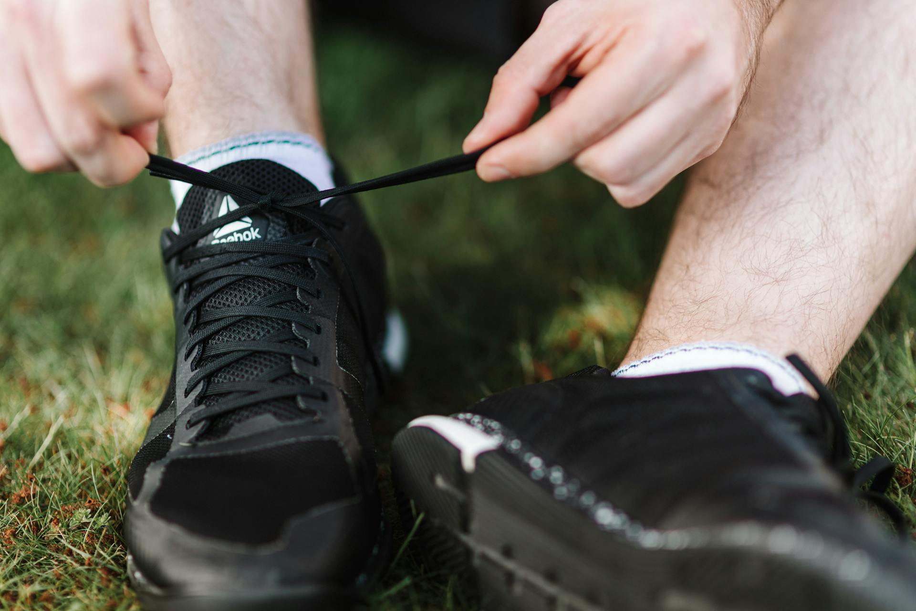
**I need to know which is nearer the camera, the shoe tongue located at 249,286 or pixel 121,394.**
Should be the shoe tongue located at 249,286.

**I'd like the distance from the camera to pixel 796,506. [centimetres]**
It's about 30.0 centimetres away.

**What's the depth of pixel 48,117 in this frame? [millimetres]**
That's 337 millimetres.

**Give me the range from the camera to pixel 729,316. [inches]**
I'd estimate 16.1 inches.

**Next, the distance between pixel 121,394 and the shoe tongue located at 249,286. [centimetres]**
About 13.4 centimetres, straight-line.

